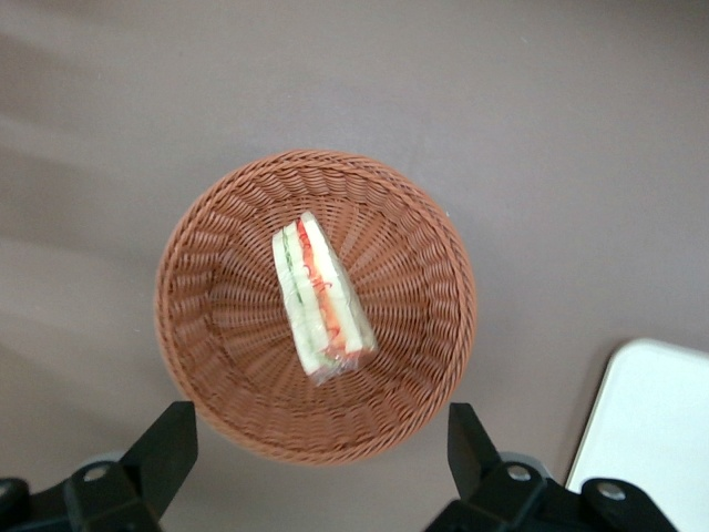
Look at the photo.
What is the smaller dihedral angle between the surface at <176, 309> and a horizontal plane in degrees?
About 66°.
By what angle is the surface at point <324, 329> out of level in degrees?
About 39°.
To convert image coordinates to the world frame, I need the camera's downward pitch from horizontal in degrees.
About 84°.
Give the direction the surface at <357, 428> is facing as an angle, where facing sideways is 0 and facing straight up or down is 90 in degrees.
About 31°.
